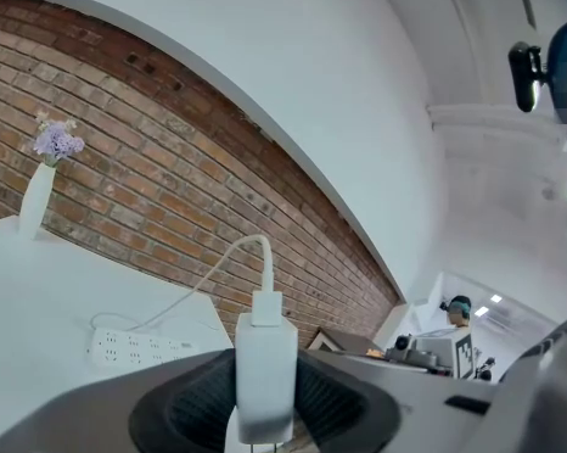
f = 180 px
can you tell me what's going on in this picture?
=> a gripper is holding a white charger with a cable attached, near a white table with a power strip and a vase of flowers, in front of a brick wall.
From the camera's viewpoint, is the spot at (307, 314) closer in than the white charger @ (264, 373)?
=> No.
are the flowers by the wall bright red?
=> no, they're light purple.
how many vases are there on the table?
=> there is one vase.
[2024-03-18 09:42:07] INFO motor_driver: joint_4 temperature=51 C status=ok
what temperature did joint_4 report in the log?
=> 51 c
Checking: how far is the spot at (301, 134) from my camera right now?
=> 670 mm.
